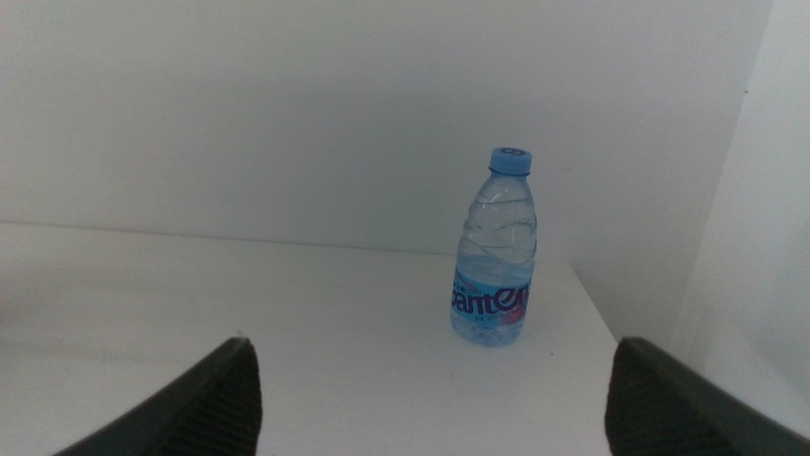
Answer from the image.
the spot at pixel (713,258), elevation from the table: 1.6 inches
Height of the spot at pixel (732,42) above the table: 10.0 inches
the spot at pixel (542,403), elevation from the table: 0.0 inches
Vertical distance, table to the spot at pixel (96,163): 2.5 inches
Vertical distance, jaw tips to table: 8.0 inches
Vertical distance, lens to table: 10.9 inches
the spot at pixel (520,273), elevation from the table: 2.9 inches
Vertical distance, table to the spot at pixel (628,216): 2.6 inches
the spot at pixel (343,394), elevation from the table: 0.0 inches
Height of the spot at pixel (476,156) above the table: 4.5 inches
